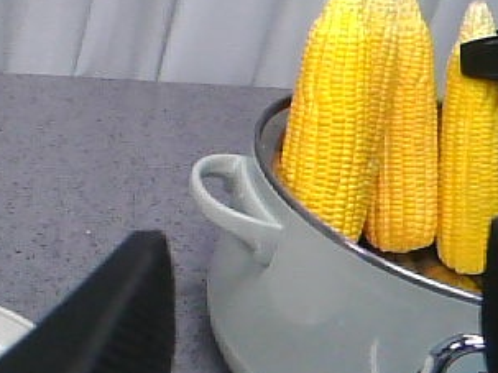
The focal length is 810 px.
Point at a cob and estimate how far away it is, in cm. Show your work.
Position in the image: (474, 120)
Edge pixels: (473, 273), (480, 2)
Size in the image = √((480 - 473)² + (273 - 2)²) = 271 px
Physical size ≈ 18.2 cm
Depth = focal length × physical size / size in the image = 810 × 18.2 / 271 = 54.4 cm
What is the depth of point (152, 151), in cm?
68.8
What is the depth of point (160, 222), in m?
0.595
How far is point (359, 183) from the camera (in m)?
0.470
